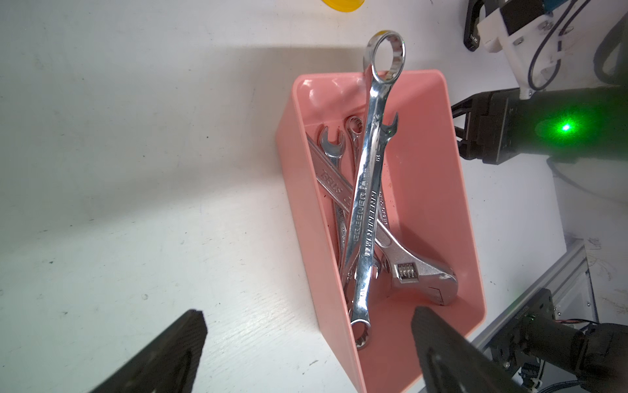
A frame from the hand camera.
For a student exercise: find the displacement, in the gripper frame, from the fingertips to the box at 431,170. Right: 0.130 metres, up: 0.001 metres, forward: 0.161 metres
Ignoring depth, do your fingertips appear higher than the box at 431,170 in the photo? No
